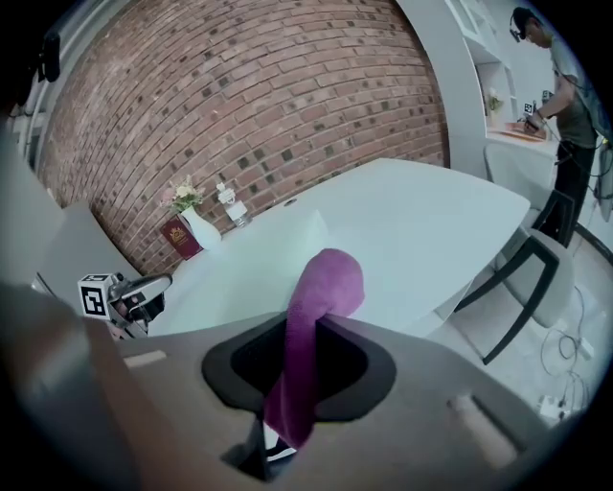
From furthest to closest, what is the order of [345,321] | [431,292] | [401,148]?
1. [401,148]
2. [431,292]
3. [345,321]

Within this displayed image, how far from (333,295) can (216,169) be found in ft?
2.248

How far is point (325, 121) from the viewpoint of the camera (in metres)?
0.509

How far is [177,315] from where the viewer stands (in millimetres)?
316

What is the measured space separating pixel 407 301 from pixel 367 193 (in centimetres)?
31.3

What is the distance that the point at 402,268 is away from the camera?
174 mm

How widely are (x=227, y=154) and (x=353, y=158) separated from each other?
567 mm

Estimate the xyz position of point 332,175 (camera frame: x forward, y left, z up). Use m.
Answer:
(0.636, -0.143, 0.310)

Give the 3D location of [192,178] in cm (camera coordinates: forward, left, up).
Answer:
(53.1, 49.9, 28.1)

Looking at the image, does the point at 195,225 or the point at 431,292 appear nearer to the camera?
the point at 431,292

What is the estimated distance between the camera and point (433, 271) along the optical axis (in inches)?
5.78

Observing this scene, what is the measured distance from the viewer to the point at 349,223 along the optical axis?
302mm

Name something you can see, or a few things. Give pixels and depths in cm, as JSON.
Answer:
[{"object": "purple cloth", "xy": [326, 278], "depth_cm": 10.7}]

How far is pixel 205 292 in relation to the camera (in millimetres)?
339

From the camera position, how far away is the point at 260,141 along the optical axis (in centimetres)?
51.6

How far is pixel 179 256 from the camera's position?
2.321 ft

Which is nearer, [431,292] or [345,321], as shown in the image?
[345,321]

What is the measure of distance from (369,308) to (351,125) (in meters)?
0.718
